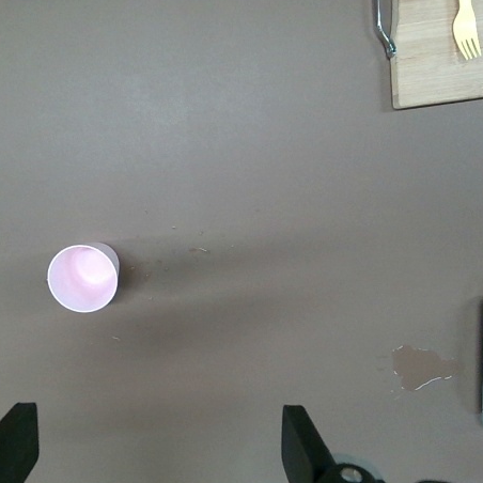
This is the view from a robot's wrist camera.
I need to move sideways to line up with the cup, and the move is 5 inches to the left.
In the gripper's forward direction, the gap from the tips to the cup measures 14 inches.
